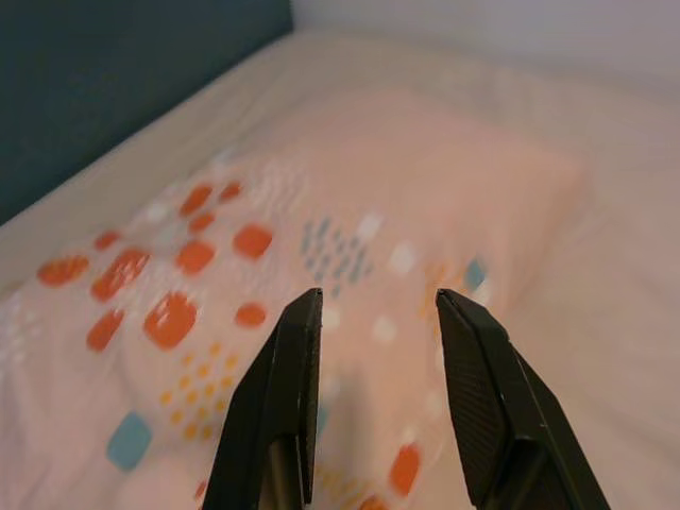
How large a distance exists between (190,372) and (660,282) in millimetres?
458

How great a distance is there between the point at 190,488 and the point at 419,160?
29.1 cm

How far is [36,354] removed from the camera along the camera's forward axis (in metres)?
0.285

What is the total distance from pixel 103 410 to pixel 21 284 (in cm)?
12.9

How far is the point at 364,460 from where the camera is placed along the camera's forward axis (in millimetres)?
258

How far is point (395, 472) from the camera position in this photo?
0.874 ft

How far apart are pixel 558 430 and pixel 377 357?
214 mm

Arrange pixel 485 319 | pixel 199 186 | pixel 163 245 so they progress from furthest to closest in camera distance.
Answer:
pixel 199 186
pixel 163 245
pixel 485 319

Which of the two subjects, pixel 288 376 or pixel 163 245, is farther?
pixel 163 245

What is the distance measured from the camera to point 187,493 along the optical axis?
0.742 ft

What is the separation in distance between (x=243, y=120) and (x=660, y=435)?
0.678 meters

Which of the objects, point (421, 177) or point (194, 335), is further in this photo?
point (421, 177)

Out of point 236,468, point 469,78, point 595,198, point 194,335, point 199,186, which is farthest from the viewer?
point 469,78

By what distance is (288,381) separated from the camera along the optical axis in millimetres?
77

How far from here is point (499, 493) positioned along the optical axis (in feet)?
0.247

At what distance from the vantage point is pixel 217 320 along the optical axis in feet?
0.902

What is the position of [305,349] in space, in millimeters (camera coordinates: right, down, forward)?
(-7, 18, 83)

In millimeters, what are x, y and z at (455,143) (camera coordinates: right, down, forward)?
(106, -101, 399)

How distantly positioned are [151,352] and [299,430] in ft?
0.743

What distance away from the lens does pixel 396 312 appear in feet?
0.969

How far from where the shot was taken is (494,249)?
0.354 metres

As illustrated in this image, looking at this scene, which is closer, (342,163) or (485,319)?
(485,319)

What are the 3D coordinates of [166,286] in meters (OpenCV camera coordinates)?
(-0.118, 0.022, 0.291)
